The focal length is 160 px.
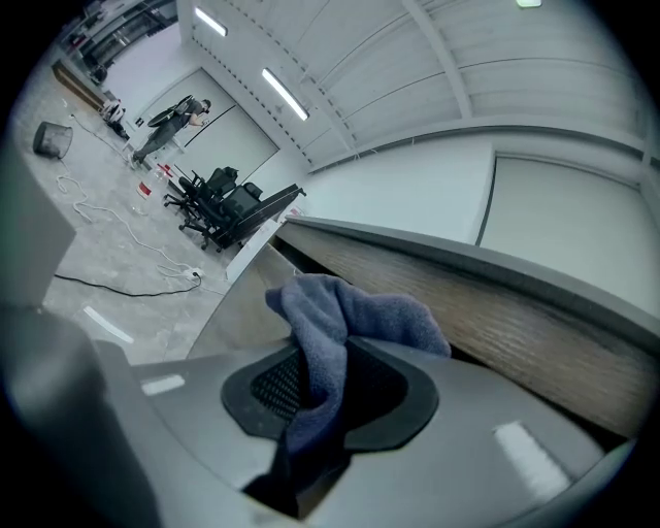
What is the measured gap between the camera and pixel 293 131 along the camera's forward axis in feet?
9.027

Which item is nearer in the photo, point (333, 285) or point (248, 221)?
point (333, 285)

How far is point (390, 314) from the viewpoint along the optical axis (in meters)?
0.093

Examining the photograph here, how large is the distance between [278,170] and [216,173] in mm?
1496

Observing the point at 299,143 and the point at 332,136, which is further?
the point at 299,143

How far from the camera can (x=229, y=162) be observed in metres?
2.597

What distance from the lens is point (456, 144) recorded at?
3.318 feet

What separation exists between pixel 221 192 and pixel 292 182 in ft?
5.511

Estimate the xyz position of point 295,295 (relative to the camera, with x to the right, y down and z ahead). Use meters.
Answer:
(-0.027, 0.022, 0.102)

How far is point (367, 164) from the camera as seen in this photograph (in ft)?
5.965

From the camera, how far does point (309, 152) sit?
3.079 metres

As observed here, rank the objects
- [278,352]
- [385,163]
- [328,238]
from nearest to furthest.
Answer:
[278,352]
[328,238]
[385,163]

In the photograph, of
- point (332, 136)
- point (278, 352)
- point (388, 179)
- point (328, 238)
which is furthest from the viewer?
point (332, 136)

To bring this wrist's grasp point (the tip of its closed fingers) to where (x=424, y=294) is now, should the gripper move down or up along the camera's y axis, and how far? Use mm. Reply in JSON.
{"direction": "up", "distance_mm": 30}

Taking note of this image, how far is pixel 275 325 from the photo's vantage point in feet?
0.602

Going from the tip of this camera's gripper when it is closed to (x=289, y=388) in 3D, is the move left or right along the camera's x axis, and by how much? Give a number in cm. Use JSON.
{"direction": "left", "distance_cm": 2.0}

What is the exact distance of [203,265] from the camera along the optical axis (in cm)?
123.5

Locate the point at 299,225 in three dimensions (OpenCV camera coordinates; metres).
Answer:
(-0.079, -0.085, 0.337)

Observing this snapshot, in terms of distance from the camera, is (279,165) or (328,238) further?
(279,165)

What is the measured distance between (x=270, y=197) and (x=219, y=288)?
1.705 meters

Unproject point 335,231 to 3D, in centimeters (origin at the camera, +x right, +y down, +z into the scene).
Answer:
(0.1, -4.6, 22.4)

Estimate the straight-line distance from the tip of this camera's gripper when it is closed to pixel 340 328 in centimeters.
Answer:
1.7

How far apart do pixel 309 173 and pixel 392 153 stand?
243.5 cm

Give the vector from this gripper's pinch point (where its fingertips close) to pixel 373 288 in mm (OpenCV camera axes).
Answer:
(40, -31, 25)

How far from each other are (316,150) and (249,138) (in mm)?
1550

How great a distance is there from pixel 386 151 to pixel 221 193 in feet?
8.784

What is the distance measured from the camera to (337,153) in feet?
8.590
